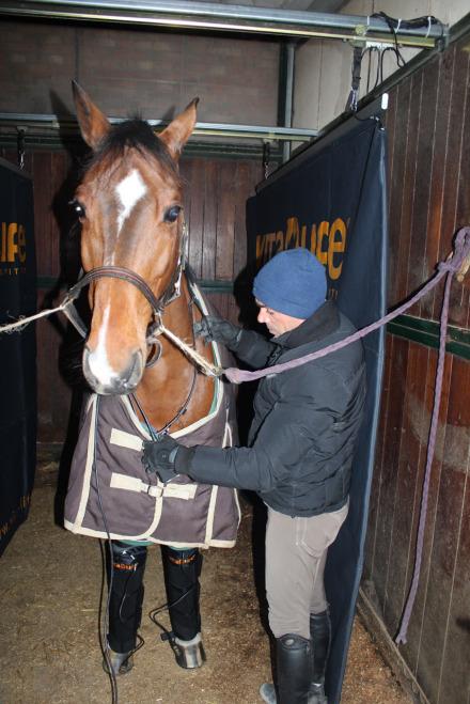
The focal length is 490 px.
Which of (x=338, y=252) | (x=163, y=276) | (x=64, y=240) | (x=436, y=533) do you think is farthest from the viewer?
(x=64, y=240)

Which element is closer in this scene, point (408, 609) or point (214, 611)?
point (408, 609)

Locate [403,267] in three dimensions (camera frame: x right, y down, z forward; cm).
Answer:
(66, -33, 192)

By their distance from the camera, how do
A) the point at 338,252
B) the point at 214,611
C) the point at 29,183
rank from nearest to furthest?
the point at 338,252 → the point at 214,611 → the point at 29,183

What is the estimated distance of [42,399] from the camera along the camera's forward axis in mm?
4223

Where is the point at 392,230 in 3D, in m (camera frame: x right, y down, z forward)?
(0.64, -0.50, 2.00)

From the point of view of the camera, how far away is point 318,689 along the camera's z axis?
71.1 inches

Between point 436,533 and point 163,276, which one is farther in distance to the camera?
point 436,533

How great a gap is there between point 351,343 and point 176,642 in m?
1.50

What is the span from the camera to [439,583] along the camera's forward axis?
5.36 ft

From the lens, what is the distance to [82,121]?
5.03 feet

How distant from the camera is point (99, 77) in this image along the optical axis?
3.85 metres

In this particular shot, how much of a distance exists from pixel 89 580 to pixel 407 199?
7.91ft

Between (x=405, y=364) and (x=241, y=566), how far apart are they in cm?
160

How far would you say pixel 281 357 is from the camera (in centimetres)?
144

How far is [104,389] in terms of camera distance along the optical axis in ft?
3.75

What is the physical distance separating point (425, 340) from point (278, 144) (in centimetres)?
279

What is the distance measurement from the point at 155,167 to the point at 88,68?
3156 mm

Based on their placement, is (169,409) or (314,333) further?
(169,409)

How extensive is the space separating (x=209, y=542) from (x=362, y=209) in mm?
1326

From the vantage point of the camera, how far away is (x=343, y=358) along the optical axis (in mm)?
1424

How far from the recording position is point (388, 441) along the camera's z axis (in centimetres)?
207

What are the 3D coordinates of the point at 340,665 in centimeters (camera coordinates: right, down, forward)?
(37, 110, 172)
